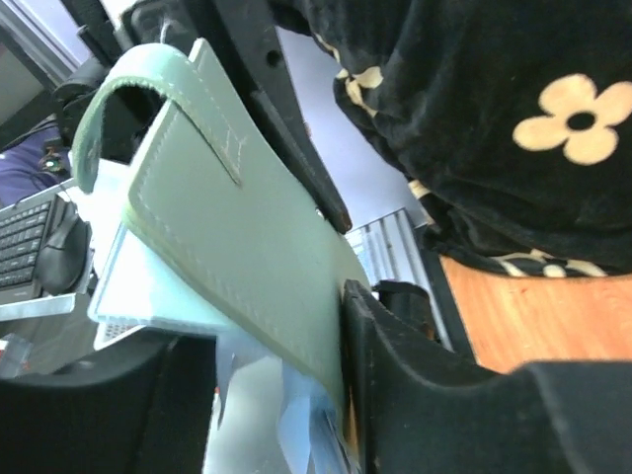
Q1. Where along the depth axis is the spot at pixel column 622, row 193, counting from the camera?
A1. Roughly 46.4 centimetres.

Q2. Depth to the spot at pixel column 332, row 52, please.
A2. Roughly 52.5 centimetres.

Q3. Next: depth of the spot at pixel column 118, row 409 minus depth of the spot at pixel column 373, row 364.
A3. Roughly -3.2 centimetres.

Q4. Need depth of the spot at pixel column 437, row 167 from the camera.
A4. Roughly 55.5 centimetres.

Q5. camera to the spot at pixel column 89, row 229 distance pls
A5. Roughly 51.1 centimetres.

